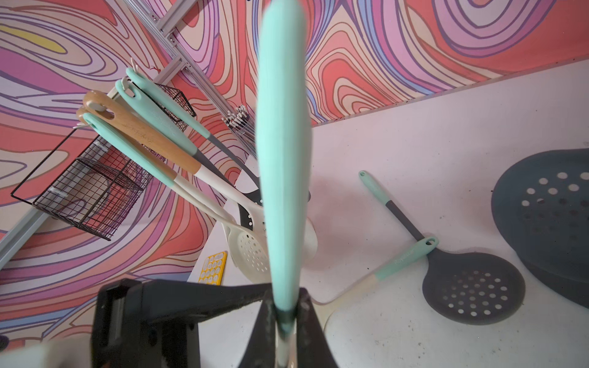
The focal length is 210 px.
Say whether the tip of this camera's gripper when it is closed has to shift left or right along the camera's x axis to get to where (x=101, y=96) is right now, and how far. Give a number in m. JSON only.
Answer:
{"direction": "left", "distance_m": 0.185}

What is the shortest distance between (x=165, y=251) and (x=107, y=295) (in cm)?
59.9

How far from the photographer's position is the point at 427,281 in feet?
1.01

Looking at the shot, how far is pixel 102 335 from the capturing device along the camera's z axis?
120mm

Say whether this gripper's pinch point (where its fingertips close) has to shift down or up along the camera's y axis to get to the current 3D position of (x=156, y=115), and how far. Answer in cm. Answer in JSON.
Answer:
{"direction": "up", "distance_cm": 12.5}

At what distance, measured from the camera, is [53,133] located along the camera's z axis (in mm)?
468

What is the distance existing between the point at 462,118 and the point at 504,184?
26.9 centimetres

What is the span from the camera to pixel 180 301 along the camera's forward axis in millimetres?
130

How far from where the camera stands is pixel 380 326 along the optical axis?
0.32 meters

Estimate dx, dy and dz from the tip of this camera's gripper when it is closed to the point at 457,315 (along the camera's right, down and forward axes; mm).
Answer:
(212, 101, 158)

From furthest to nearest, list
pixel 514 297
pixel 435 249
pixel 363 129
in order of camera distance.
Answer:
pixel 363 129 > pixel 435 249 > pixel 514 297

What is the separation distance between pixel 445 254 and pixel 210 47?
30.75 inches

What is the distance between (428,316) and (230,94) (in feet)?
2.65

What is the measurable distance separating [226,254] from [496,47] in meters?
0.78

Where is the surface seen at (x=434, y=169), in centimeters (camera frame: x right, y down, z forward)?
(29.7, -2.6, 40.8)

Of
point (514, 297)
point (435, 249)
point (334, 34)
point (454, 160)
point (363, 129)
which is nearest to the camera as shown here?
point (514, 297)

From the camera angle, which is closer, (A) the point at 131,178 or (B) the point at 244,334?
(B) the point at 244,334

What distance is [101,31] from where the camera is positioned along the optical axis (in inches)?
21.42

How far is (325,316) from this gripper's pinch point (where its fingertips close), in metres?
0.33

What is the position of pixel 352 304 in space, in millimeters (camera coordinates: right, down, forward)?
(119, 196, 359)

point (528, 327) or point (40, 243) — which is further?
point (40, 243)

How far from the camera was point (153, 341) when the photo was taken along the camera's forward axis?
0.12 metres

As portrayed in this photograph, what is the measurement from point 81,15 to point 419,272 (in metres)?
0.92

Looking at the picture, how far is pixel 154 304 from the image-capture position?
127mm

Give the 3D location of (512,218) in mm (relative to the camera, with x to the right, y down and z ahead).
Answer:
(256, 36, 231)

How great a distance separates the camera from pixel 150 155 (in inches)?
10.08
